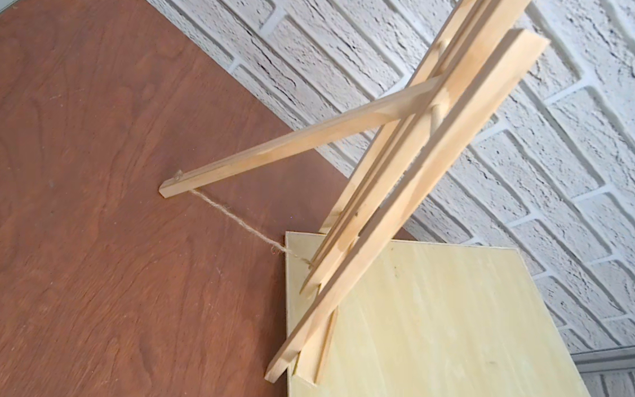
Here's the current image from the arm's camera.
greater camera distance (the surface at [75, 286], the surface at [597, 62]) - the surface at [597, 62]
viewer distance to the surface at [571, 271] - 70.9 centimetres
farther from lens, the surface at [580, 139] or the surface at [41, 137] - the surface at [580, 139]
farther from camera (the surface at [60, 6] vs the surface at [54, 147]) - the surface at [60, 6]
